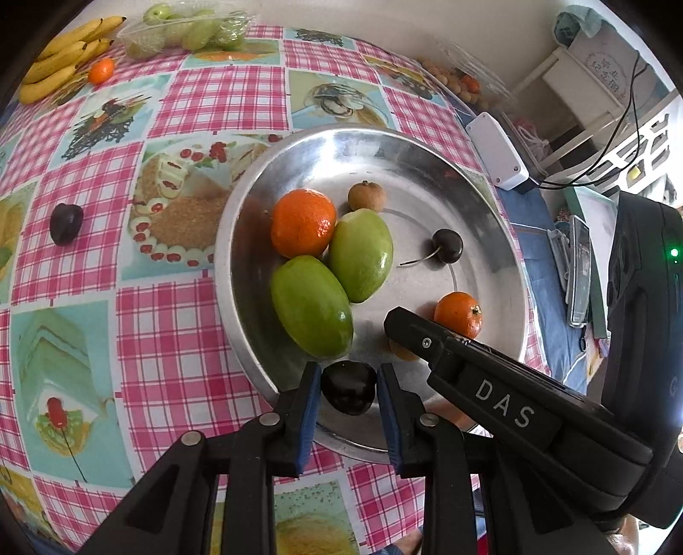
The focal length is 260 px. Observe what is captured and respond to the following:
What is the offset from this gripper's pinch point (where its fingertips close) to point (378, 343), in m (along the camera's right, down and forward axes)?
(0.021, -0.007, 0.035)

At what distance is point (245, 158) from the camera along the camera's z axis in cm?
16.2

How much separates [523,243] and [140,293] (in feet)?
1.25

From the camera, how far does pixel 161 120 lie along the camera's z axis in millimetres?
141

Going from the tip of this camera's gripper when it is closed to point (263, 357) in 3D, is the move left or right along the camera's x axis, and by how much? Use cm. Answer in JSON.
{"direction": "left", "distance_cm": 3.7}

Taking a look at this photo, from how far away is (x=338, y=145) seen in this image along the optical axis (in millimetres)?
165

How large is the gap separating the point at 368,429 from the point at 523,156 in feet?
1.86

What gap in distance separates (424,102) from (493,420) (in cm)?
38.2

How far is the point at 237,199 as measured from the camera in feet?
0.39

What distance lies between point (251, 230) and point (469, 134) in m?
0.35

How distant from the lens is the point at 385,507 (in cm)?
13.1

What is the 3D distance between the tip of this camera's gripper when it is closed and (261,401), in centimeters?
5.0

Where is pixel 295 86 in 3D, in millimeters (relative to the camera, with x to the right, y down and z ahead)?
(-52, -219, 199)

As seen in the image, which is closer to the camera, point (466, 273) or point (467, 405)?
point (467, 405)

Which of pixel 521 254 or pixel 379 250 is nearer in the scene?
pixel 379 250

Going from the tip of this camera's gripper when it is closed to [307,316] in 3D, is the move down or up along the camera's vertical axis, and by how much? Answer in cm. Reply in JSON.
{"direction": "up", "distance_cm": 2.7}

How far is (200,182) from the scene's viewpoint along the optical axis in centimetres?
14.6

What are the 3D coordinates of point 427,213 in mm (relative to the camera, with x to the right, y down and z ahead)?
(71, -75, 209)

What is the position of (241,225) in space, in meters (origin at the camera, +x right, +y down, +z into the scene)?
(-0.053, -0.038, 0.122)

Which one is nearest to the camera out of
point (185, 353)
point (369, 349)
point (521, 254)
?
point (185, 353)

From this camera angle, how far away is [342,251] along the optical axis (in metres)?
0.14

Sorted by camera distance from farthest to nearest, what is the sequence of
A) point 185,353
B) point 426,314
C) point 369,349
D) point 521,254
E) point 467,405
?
point 521,254, point 426,314, point 369,349, point 185,353, point 467,405

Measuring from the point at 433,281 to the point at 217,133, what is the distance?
0.21m

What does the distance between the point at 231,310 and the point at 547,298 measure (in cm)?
35.3

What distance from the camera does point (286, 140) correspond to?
0.14 metres

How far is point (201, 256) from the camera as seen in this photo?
137 millimetres

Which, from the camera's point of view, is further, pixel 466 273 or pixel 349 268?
pixel 466 273
